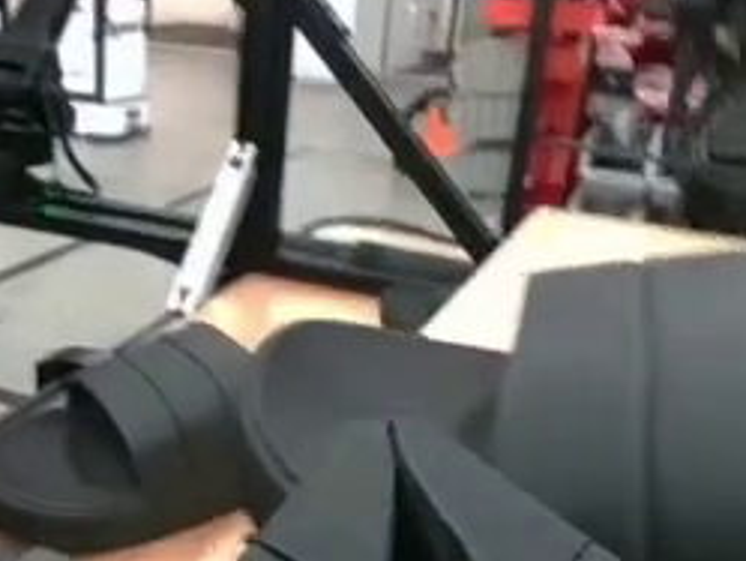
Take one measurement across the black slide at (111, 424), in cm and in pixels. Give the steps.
True span ≈ 9.1 cm
Edges: (90, 363), (152, 539)
Apparent span = √((152 − 90)² + (539 − 363)²) = 187 px
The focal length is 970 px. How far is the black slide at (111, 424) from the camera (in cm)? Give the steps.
Distance = focal length × true span / apparent span = 970 × 9.1 / 187 = 47.2 cm
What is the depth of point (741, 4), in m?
0.536
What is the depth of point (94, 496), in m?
0.426
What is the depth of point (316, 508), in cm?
7.9
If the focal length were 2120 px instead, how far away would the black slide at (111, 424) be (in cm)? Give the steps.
Distance = focal length × true span / apparent span = 2120 × 9.1 / 187 = 103.2 cm
